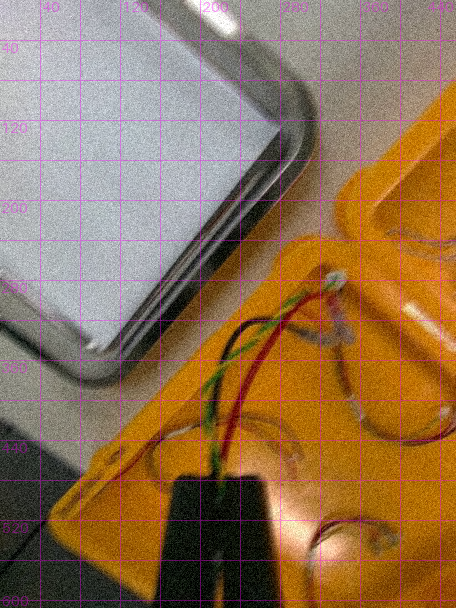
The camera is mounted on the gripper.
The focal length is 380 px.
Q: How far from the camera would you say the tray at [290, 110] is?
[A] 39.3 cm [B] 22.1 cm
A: [B]
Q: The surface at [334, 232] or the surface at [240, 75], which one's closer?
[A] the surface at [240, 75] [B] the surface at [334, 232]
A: [A]
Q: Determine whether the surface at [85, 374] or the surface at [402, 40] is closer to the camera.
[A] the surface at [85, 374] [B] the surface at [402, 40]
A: [B]
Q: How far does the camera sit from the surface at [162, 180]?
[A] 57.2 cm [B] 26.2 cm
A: [B]
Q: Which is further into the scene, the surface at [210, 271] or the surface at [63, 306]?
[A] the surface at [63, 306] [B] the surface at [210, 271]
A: [A]
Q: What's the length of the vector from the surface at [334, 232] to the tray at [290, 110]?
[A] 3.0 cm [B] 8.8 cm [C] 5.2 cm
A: [B]
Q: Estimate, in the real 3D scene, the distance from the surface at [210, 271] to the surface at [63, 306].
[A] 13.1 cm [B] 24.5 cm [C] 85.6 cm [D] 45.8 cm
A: [A]
